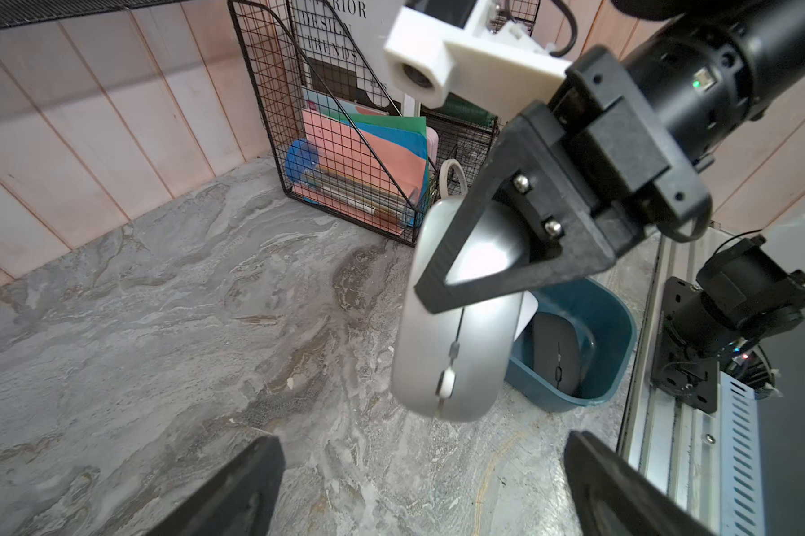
forward gap from the gripper tips along the approach axis to the black mouse at <555, 346> = 22.5 centimetres
side offset from the gripper to the black mouse at <555, 346> = Right 15.9 centimetres
